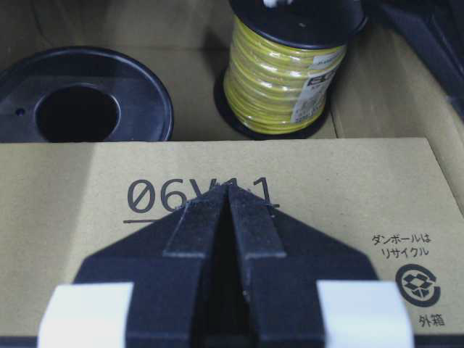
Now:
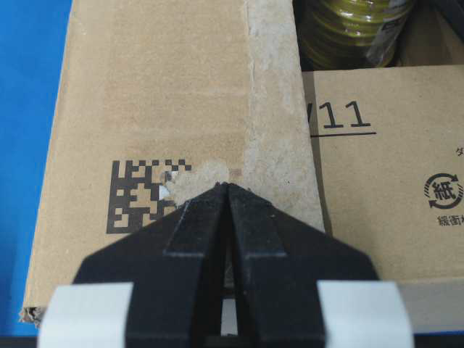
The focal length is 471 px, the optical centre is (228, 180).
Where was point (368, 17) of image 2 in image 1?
[293, 72]
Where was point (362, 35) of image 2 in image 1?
[288, 89]
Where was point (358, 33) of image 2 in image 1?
[283, 88]
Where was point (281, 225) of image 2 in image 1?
on the gripper
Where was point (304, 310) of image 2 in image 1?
on the gripper
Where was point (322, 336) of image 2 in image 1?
on the gripper
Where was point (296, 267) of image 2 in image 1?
on the gripper
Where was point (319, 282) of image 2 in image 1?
on the gripper
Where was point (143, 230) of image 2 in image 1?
on the gripper
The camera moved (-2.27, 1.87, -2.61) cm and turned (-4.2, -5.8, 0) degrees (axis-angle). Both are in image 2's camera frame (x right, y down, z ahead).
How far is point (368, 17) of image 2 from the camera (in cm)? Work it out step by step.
Same point in image 1: (293, 72)
Lens distortion: small
Without the rotation = (293, 72) rotated by (4.2, 5.8, 0) degrees = (344, 32)
Parallax in x = 344 - 368 = -24 px
Pixels from centre = 344 - 228 = 116 px
Depth = (focal length × move right - pixels from centre × move ahead) / parallax = (471 × (-2.27) - 116 × (-2.61)) / (-24) = (-1069.17 - (-302.76)) / (-24) = -766.41 / (-24) = 31.9 cm
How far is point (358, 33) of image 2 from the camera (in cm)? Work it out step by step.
Same point in image 1: (283, 88)
Lens distortion: small
Without the rotation = (283, 88) rotated by (4.2, 5.8, 0) degrees = (334, 50)
Parallax in x = 334 - 358 = -24 px
Pixels from centre = 334 - 228 = 106 px
Depth = (focal length × move right - pixels from centre × move ahead) / parallax = (471 × (-2.27) - 106 × (-2.61)) / (-24) = (-1069.17 - (-276.66)) / (-24) = -792.51 / (-24) = 33.0 cm
